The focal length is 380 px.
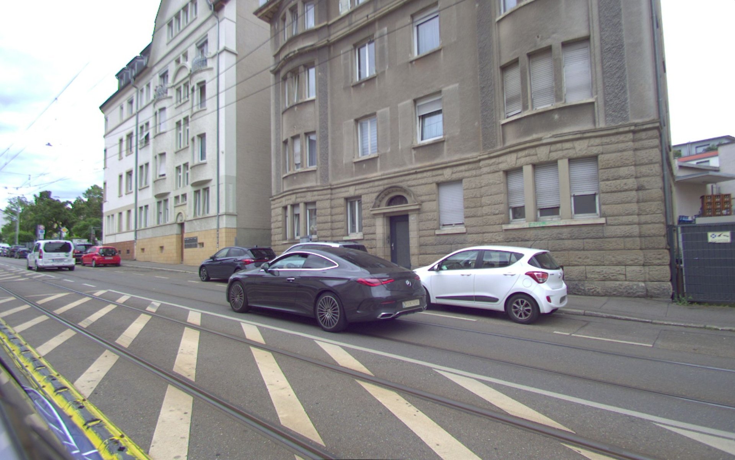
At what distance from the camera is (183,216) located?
25.7 metres

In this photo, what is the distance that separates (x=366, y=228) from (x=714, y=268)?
1049 centimetres

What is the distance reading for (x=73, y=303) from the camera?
10.2 meters

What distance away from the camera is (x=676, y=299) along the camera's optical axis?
30.3 ft

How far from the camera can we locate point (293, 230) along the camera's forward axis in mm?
18227

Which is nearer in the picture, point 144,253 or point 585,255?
point 585,255

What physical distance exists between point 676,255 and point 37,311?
15.4 metres

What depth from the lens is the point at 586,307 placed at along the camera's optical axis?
8.76 m

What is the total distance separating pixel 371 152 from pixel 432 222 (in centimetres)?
450

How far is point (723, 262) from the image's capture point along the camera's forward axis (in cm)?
880

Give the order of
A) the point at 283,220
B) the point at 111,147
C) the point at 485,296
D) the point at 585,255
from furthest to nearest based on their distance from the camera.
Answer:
the point at 111,147, the point at 283,220, the point at 585,255, the point at 485,296

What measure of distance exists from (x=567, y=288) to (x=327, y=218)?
10.9 metres

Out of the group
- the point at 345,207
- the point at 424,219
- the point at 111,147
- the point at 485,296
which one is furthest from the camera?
the point at 111,147

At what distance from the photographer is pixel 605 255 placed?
32.3 feet

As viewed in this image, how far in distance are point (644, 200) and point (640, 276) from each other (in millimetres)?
1865

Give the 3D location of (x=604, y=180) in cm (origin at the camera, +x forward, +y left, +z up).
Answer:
(1000, -636, 123)

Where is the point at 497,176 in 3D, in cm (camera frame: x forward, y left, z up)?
(1185, -423, 156)

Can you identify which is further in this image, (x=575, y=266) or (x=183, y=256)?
(x=183, y=256)

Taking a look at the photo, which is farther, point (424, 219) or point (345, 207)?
point (345, 207)

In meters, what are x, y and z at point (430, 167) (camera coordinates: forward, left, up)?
(13.59, -2.46, 2.11)

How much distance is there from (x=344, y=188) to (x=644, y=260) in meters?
10.7

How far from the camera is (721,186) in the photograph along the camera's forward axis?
26.8 meters

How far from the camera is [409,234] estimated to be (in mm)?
14313
